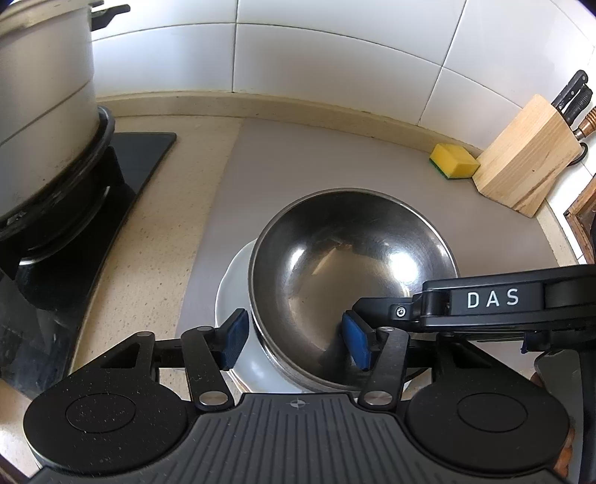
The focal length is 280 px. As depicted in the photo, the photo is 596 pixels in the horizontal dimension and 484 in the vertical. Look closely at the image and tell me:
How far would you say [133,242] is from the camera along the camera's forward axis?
0.256 meters

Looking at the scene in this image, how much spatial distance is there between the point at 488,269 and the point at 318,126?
1.108 feet

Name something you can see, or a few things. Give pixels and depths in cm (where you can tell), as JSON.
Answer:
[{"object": "grey mat", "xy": [316, 156], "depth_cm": 37.5}, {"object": "big lidded metal pot", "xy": [41, 112]}, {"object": "wooden knife block", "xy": [528, 160], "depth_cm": 31.4}, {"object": "black stove", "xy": [145, 149], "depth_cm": 33.8}, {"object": "yellow sponge", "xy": [454, 162], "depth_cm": 37.4}]

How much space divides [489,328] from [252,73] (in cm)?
44.7

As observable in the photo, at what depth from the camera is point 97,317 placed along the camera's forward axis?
0.666 ft

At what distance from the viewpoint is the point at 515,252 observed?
33.3 cm

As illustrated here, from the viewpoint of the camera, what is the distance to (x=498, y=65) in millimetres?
285

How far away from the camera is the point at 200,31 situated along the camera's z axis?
0.987 feet

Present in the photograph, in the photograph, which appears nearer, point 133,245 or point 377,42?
point 133,245

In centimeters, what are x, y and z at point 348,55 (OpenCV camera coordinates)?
(7.5, -29.6, 33.3)

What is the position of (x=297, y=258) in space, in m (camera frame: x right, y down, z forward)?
(0.000, 0.002, 0.156)

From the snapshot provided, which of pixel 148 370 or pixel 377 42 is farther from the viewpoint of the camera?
pixel 377 42

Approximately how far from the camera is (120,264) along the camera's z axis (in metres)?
0.239

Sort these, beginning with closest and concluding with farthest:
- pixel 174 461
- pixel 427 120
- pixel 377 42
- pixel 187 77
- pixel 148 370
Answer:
pixel 174 461, pixel 148 370, pixel 377 42, pixel 187 77, pixel 427 120

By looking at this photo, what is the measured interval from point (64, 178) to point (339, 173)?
0.327 meters

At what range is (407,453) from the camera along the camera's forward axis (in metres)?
0.042

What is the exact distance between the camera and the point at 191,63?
0.346m

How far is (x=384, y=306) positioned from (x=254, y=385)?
96 millimetres
